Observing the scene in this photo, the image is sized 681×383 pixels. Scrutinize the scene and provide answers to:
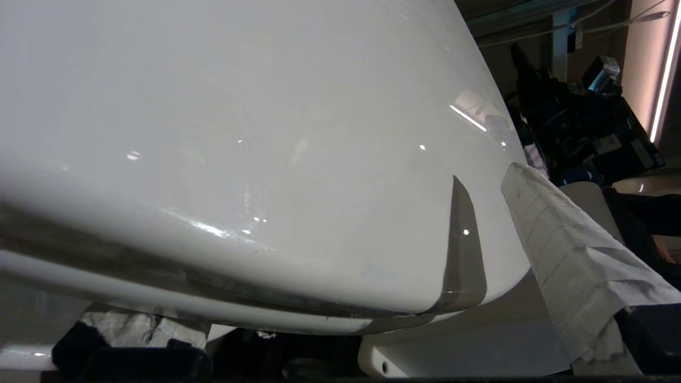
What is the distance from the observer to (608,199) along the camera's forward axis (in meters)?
0.307

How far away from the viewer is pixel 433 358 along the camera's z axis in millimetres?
348

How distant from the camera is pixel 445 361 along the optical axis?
0.345m

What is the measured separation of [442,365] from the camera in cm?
34.9
